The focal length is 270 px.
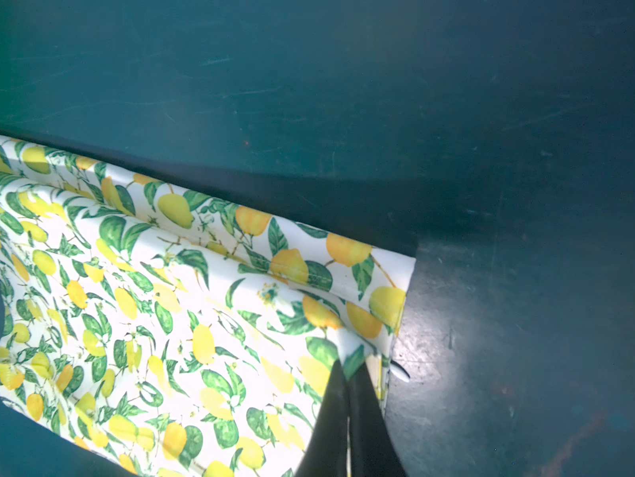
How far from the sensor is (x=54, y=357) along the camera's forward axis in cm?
25.1

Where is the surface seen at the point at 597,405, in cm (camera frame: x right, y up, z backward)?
(12.2, -6.8, -10.9)

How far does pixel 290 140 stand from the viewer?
5.30 inches

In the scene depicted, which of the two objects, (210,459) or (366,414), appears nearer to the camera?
(366,414)

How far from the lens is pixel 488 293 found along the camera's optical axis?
115mm

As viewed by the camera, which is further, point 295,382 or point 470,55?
point 295,382

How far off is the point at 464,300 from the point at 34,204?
26.9 cm

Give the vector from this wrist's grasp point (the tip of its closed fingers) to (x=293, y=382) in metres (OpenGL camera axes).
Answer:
(-0.019, -0.023, -0.043)

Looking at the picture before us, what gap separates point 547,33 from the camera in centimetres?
8.4

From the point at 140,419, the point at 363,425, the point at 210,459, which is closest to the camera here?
the point at 363,425

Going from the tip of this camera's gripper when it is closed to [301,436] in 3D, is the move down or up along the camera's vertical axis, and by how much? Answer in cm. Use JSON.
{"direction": "down", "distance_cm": 5.4}

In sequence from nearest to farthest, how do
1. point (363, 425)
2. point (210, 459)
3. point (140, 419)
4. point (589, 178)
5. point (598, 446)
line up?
1. point (363, 425)
2. point (589, 178)
3. point (598, 446)
4. point (210, 459)
5. point (140, 419)

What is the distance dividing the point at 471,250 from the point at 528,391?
0.226 ft

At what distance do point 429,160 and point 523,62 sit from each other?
1.80 inches

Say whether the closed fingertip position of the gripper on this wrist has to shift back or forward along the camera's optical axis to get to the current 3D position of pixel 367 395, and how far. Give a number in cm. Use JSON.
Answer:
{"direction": "back", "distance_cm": 2.2}

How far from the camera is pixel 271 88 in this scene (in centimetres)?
13.1

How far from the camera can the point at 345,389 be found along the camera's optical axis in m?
0.08

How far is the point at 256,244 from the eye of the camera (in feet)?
0.48

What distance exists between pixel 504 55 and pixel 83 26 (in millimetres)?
235

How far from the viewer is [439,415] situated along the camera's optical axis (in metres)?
0.14

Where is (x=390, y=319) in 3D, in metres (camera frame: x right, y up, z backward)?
(0.034, -0.034, -0.121)

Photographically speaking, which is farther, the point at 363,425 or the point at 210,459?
the point at 210,459

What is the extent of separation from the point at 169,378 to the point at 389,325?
0.515 ft

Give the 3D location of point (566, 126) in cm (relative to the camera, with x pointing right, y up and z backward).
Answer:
(9.3, 3.9, -8.8)

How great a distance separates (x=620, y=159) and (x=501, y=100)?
0.150 ft

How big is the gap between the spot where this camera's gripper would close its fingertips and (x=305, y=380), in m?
0.04

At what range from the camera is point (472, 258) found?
0.11 m
